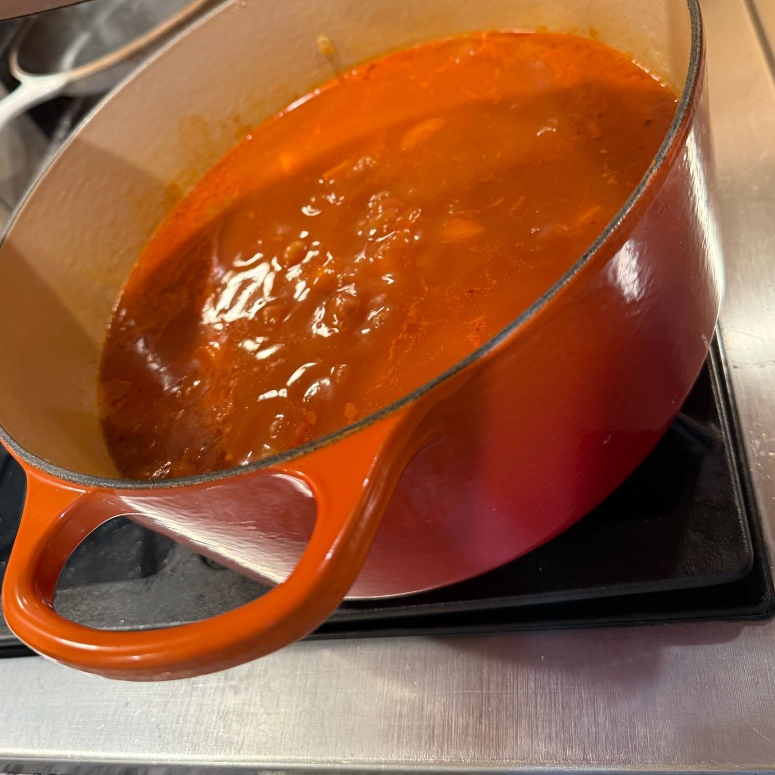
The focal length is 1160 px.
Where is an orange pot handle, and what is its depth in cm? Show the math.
Location: (226, 633)
Edge pixels: (6, 620), (380, 517)
Size in pixels = sqrt((380 - 6)^2 + (620 - 517)^2) = 388 px
Physical size ≈ 10.3 cm
Distance from the camera = focal length * physical size / size in pixels = 1160 * 10.3 / 388 = 30.8 cm
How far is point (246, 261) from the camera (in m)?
0.529
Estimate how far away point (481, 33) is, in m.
0.578
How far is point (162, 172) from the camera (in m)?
0.569
